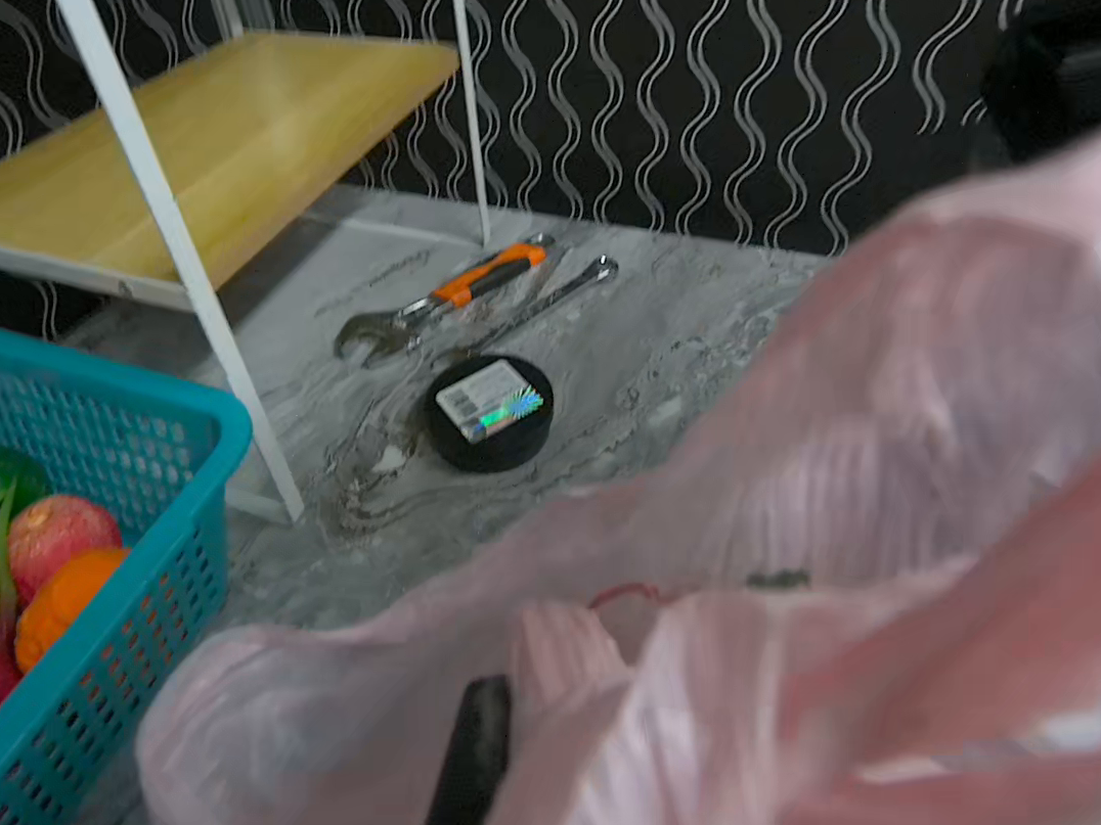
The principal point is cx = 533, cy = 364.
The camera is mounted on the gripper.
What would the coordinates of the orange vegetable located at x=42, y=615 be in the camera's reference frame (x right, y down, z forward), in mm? [-203, 114, 293]
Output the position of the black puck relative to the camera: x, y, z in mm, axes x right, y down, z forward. [-21, 44, 429]
